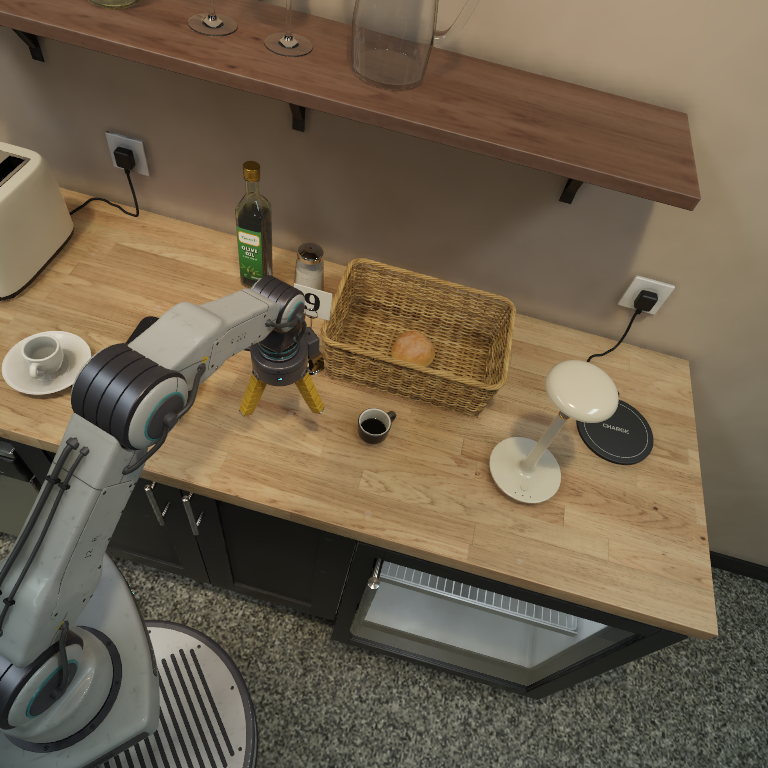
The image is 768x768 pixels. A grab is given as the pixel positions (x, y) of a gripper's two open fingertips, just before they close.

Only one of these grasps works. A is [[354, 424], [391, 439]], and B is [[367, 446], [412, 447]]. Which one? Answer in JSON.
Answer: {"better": "A", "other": "finger_hits_object"}

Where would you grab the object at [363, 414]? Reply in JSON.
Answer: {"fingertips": [[350, 430], [392, 441]]}

